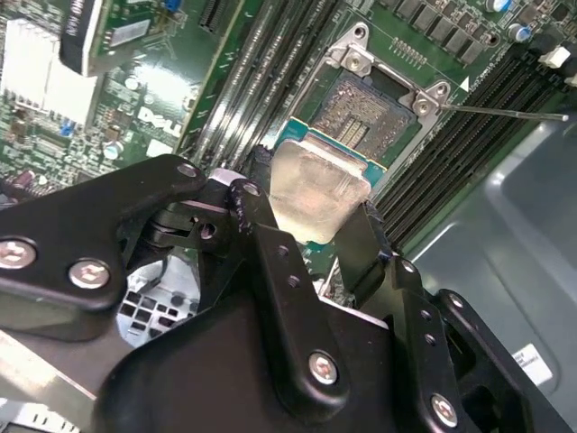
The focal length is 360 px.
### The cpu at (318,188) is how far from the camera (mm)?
Around 146 millimeters.

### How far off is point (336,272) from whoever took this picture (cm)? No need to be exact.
Around 28 centimeters.

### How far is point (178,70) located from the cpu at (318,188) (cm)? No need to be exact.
Around 11 centimeters.

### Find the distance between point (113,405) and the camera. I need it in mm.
Around 49 millimeters.

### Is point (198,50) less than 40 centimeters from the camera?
Yes.

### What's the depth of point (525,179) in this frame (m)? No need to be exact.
Around 0.21 meters.

